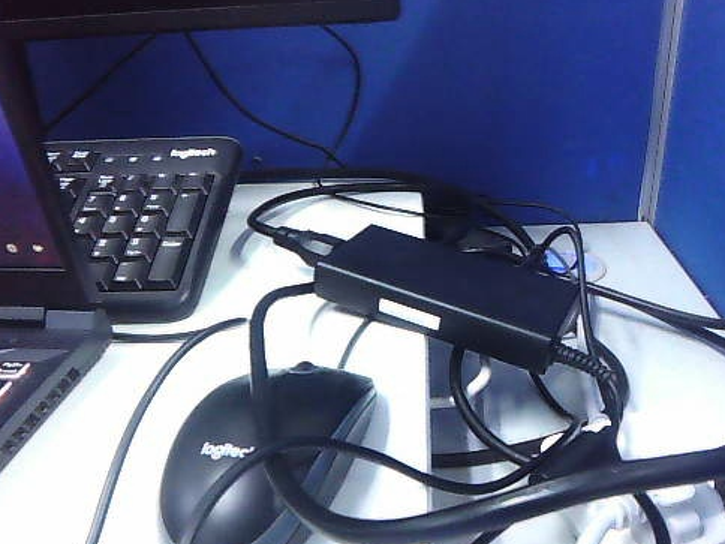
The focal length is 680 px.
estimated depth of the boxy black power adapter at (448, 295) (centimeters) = 33.6
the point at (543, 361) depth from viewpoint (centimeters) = 31.1
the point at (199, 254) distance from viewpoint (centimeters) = 39.6
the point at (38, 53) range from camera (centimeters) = 56.8
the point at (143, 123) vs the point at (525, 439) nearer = point at (525, 439)
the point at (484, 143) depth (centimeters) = 57.3
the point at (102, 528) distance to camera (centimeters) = 24.2
